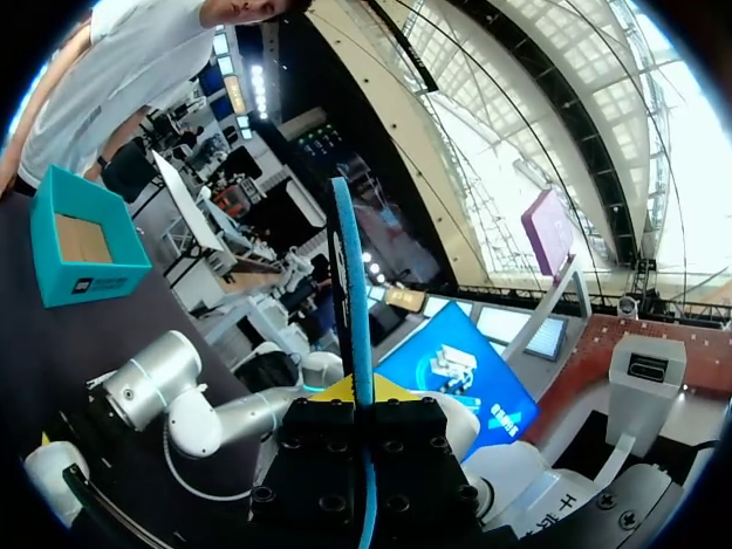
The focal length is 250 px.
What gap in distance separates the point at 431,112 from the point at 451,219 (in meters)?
3.001

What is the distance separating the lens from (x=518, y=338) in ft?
5.519

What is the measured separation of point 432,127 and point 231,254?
589.6 centimetres

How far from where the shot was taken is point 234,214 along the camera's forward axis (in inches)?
203.97

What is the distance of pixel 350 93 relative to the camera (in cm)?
564.0

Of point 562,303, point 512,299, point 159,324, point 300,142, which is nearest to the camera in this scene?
point 159,324

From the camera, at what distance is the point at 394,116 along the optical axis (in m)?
5.577

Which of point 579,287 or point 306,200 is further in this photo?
point 306,200

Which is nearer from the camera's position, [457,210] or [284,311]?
[284,311]

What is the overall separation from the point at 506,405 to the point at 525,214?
1.416 meters

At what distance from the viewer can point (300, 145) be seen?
633.0 cm

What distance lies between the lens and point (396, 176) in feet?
21.142

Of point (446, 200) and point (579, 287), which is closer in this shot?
point (579, 287)

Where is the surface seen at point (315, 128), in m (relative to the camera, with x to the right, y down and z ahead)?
(-1.495, -4.360, 6.347)

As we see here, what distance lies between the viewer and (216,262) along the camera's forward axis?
2207 millimetres

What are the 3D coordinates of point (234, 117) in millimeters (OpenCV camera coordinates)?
(-3890, -4690, 5515)

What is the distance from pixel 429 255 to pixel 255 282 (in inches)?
187.38

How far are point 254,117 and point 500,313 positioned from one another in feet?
27.018

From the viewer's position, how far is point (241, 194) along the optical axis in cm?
528.1

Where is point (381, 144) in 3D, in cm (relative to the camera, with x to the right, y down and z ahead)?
(41.3, -356.1, 612.1)

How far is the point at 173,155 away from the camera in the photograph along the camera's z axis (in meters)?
3.344

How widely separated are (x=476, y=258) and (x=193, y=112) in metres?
8.112

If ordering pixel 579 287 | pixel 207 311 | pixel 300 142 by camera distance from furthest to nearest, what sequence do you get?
1. pixel 300 142
2. pixel 207 311
3. pixel 579 287
